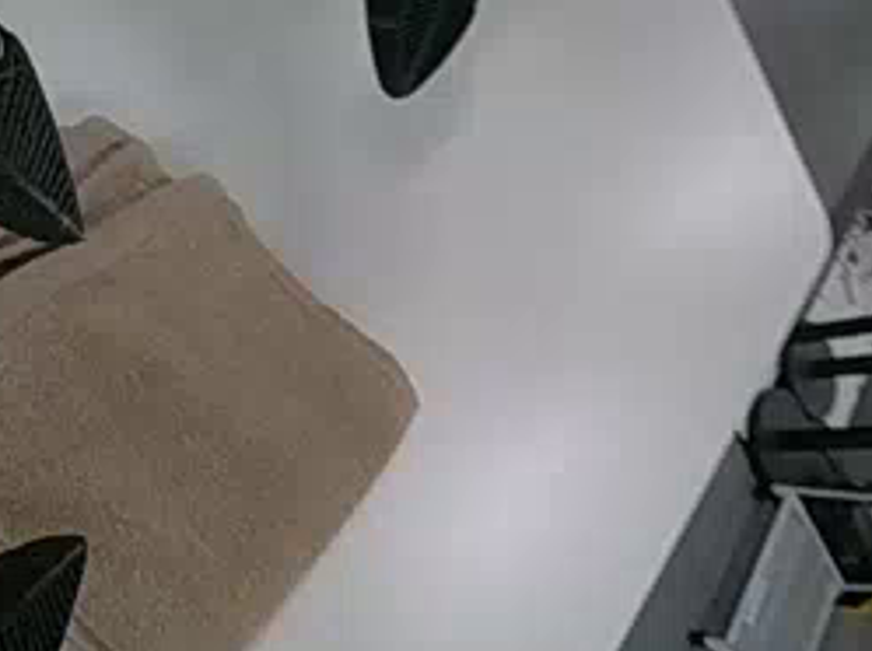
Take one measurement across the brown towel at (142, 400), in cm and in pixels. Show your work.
True size ≈ 17.9 cm
Edge pixels: (15, 270), (307, 568)
Size in pixels = sqrt((307 - 15)^2 + (568 - 270)^2) = 417 px
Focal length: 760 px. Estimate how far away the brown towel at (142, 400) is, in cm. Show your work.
Depth = focal length * true size / size in pixels = 760 * 17.9 / 417 = 32.6 cm
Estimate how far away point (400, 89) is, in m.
0.344
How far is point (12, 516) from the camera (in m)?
0.282
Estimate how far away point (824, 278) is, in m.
2.579
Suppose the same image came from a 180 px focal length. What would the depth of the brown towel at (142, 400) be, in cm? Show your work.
Depth = focal length * true size / size in pixels = 180 * 17.9 / 417 = 7.7 cm
